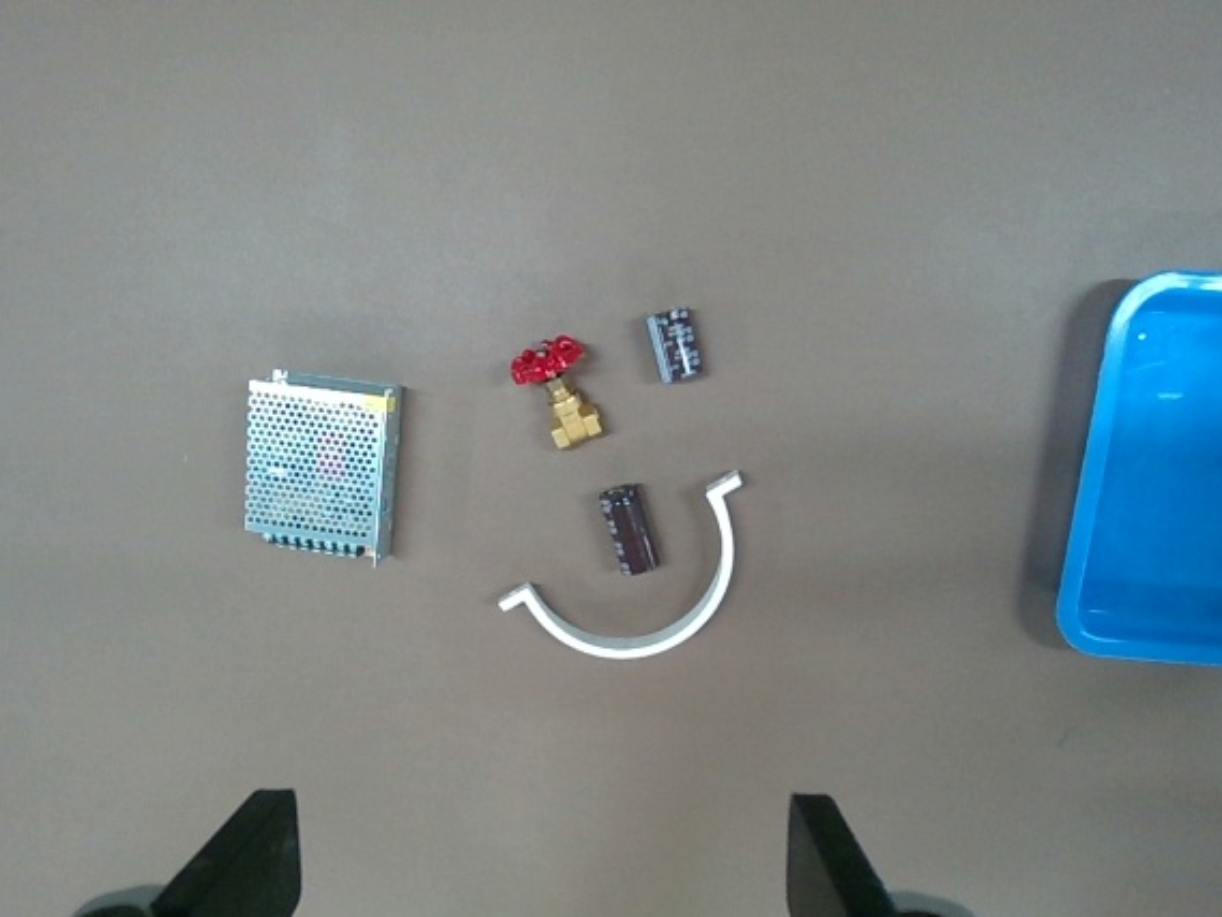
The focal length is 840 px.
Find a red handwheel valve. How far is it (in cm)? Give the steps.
Location: (542, 364)
Opposite edges: (541, 347), (582, 442)
Apparent size = √((582 − 541)² + (442 − 347)²) = 103 px
Actual size ≈ 7.2 cm
Distance from the camera = focal length × actual size ÷ apparent size = 840 × 7.2 ÷ 103 = 58.7 cm
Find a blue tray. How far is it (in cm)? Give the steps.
Location: (1169, 580)
Opposite edges: (1166, 273), (1166, 660)
Apparent size = 660 − 273 = 387 px
Actual size ≈ 26.4 cm
Distance from the camera = focal length × actual size ÷ apparent size = 840 × 26.4 ÷ 387 = 57.3 cm
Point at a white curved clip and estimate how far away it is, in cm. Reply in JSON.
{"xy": [666, 638], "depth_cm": 61.8}
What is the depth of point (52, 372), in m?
0.624
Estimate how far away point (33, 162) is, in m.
0.592
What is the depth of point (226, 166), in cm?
58.5
